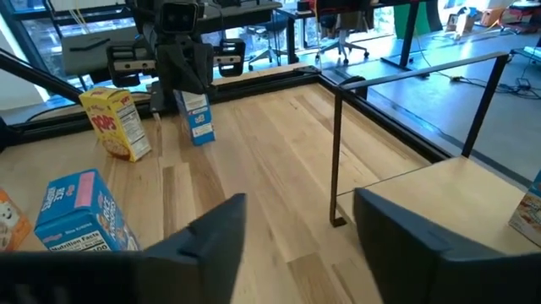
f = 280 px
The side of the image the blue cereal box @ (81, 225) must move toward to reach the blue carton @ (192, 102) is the right.
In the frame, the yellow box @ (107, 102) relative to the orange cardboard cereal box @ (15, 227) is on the right.
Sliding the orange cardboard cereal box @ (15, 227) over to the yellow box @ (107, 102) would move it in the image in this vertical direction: up.
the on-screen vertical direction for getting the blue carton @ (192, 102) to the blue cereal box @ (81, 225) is down
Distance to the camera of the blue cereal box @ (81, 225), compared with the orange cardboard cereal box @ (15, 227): closer.
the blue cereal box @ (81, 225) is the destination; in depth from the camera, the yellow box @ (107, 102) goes closer
